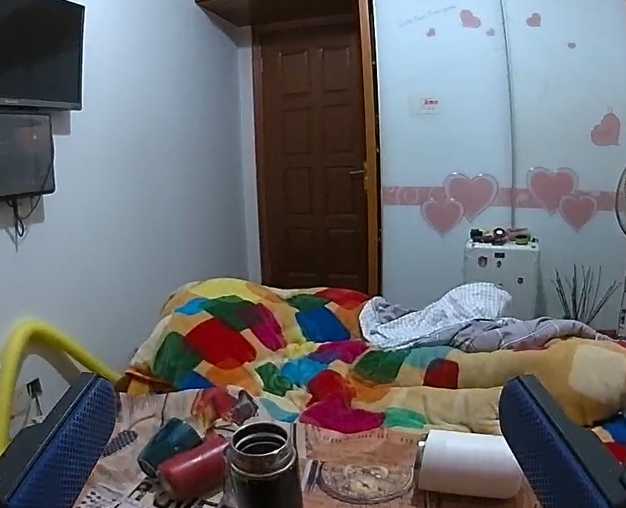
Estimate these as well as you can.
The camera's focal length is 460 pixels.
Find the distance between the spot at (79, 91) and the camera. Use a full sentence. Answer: In camera coordinates, the spot at (79, 91) has a depth of 5.1 ft.
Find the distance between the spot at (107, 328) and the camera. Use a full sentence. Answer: In camera coordinates, the spot at (107, 328) has a depth of 6.2 ft.
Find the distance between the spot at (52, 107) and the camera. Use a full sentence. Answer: In camera coordinates, the spot at (52, 107) has a depth of 4.7 ft.
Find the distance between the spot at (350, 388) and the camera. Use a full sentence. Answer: In camera coordinates, the spot at (350, 388) has a depth of 3.3 ft.
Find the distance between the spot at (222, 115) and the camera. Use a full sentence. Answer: In camera coordinates, the spot at (222, 115) has a depth of 9.7 ft.
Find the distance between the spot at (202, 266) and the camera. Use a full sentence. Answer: In camera coordinates, the spot at (202, 266) has a depth of 9.0 ft.
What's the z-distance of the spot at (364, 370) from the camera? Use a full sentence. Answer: In camera coordinates, the spot at (364, 370) has a depth of 3.6 ft.
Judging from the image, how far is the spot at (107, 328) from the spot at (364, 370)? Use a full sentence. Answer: In the real scene, the spot at (107, 328) and the spot at (364, 370) are separated by 4.3 ft, point to point.
